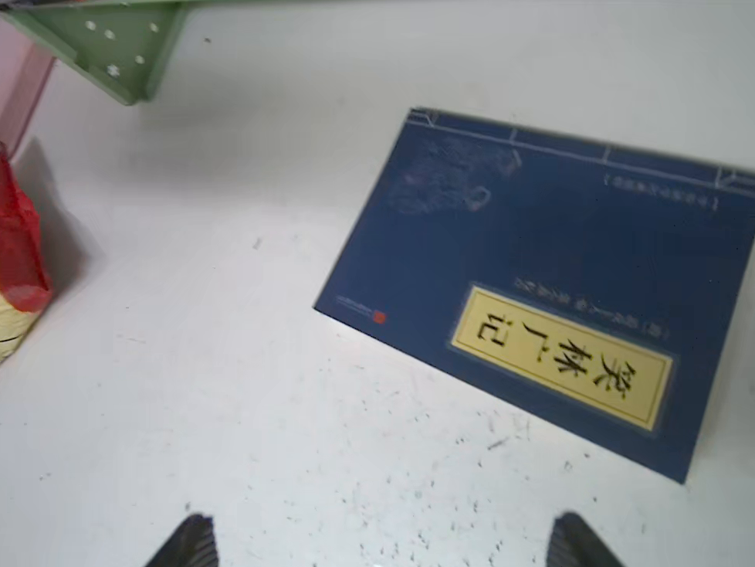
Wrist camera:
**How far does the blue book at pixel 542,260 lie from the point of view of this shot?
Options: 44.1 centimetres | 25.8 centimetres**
25.8 centimetres

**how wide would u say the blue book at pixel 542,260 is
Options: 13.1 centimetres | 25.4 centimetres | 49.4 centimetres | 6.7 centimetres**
13.1 centimetres

